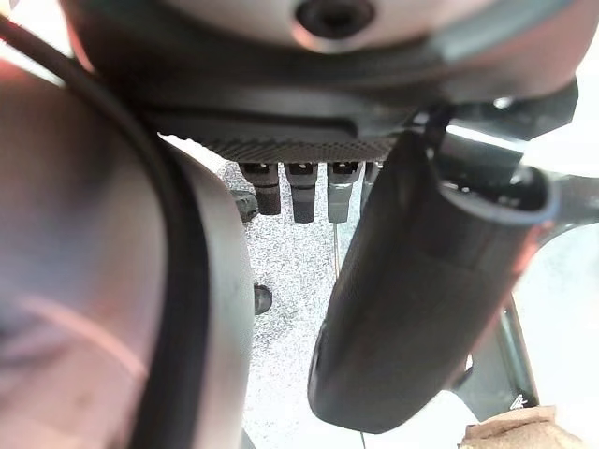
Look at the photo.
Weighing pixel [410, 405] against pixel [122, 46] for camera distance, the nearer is pixel [122, 46].
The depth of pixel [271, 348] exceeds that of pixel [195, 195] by 64 cm.
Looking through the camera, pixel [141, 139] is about 6 cm away.
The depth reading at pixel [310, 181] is 13 cm.
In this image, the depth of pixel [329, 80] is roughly 5 cm.
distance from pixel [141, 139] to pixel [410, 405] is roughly 9 cm
